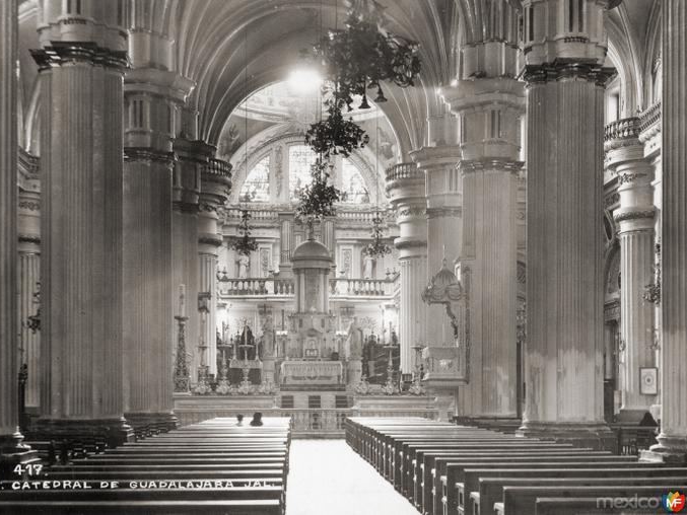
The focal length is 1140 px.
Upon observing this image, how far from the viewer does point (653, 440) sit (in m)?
17.4

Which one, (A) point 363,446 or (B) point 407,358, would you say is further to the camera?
(B) point 407,358

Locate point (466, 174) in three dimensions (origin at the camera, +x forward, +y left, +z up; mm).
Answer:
(21560, -2332, 1571)

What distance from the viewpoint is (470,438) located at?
14.3 metres

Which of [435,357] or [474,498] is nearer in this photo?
[474,498]

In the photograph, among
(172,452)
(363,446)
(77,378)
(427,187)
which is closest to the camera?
(172,452)

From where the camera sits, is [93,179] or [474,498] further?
[93,179]

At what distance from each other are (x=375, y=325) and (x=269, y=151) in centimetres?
868

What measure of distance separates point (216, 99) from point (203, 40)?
5.03 metres

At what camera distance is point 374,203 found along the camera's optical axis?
47.3 metres

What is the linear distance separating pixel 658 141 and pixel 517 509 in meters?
17.3

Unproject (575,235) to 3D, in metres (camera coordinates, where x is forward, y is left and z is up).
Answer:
(14.74, -3.02, 0.28)

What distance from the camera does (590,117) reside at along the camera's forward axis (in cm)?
1499

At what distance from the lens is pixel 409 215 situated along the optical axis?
31.9m

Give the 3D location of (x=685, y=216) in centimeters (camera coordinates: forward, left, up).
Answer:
(939, -284, 34)

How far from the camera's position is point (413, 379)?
102ft

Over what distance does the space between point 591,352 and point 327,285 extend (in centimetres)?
1777

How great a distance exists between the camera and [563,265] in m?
14.7

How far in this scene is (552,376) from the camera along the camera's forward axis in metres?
14.7

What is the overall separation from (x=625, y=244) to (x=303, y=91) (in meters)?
23.0

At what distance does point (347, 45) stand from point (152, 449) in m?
4.45

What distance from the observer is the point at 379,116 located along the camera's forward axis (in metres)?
43.8

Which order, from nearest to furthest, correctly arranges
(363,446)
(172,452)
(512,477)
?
(512,477) < (172,452) < (363,446)
